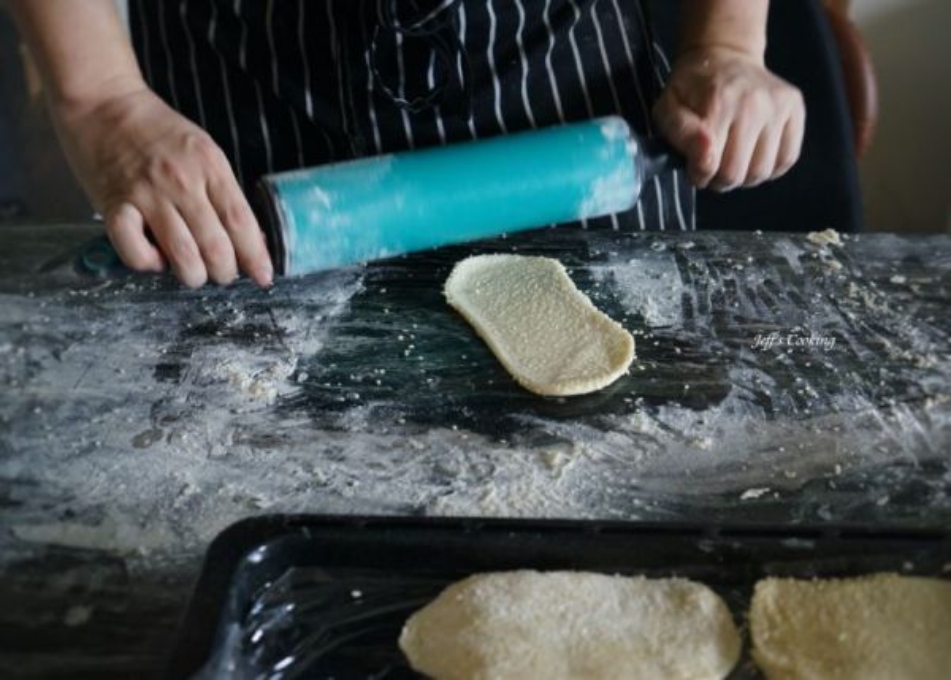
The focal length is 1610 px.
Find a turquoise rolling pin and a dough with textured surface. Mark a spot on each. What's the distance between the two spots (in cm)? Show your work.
Turquoise rolling pin: pixel (452, 194), depth: about 95.8 cm
Dough with textured surface: pixel (539, 324), depth: about 96.0 cm
Offset across the image: about 9.3 cm
Depth offset = 96.0 - 95.8 = 0.2 cm
Total distance = sqrt(offset across the image^2 + depth offset^2) = sqrt(9.3^2 + 0.2^2) = 9.3 cm
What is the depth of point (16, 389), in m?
0.935
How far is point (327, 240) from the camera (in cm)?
93.9
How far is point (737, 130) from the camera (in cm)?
101.9
